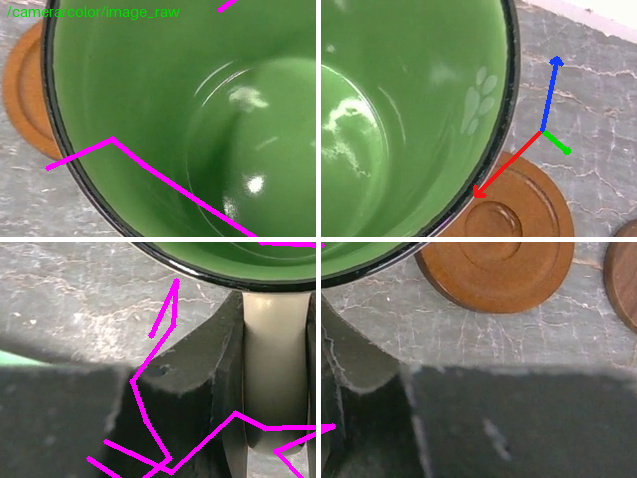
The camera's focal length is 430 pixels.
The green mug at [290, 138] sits 6.1 in from the camera.
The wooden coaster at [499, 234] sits 11.6 in from the camera.
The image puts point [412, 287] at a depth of 11.2 in.
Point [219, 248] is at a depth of 5.2 in.
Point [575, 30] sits 13.5 in from the camera.
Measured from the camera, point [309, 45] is 5.8 in away.
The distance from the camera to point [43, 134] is 9.9 in.
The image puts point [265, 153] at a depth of 6.1 in.
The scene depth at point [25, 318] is 9.5 in.
